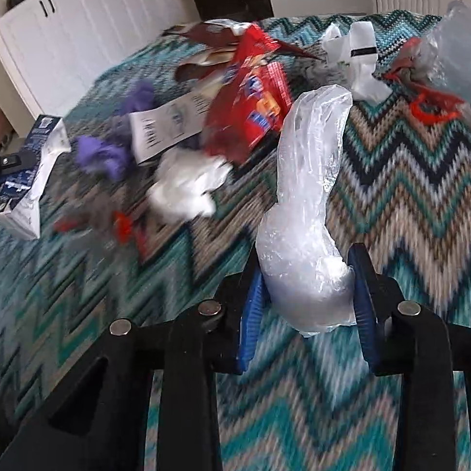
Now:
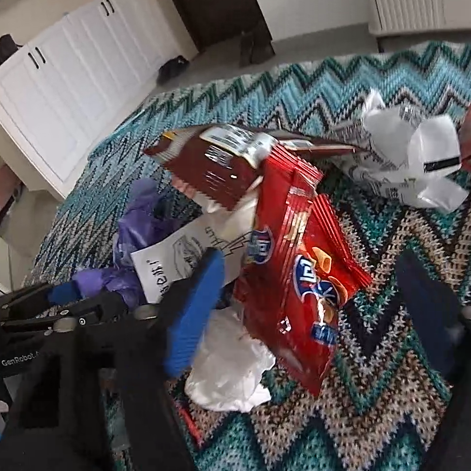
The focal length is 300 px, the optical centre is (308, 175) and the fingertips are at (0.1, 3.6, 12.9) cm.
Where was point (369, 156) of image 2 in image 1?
[322, 63]
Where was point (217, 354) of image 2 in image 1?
[179, 164]
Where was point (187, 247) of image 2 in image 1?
[176, 110]
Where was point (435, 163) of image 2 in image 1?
[358, 50]
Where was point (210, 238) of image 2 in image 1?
[195, 102]
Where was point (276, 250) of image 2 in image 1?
[238, 74]
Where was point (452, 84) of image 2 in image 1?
[406, 38]
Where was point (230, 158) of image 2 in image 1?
[222, 28]
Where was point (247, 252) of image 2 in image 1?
[220, 85]
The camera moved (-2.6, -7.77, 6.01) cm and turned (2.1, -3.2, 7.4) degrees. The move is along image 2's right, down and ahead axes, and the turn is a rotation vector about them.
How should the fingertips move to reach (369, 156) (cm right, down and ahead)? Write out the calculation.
Same point in image 1: (322, 63)
Lens distortion: too large to triangulate
Depth: about 18.3 cm
Right of the camera = (x - centre x) * depth / focal length = (369 - 308) * 18.3 / 300 = 3.7 cm
Down from the camera = (y - centre y) * depth / focal length = (156 - 175) * 18.3 / 300 = -1.2 cm
Offset = (right, down, depth) - fingertips = (3.7, -1.2, 18.3) - (0.1, 3.6, 12.9) = (3.6, -4.8, 5.4) cm
Would the fingertips close on that exact spot? no
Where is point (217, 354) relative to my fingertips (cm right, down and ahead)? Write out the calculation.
Same point in image 1: (179, 164)
Lens distortion: too large to triangulate
Depth: about 12.2 cm
Right of the camera: about -4.4 cm
Down from the camera: about 8.7 cm
Offset = (right, down, depth) - fingertips = (-4.4, 8.7, 12.2) - (0.1, 3.6, 12.9) = (-4.5, 5.1, -0.7) cm
Would the fingertips close on that exact spot? no
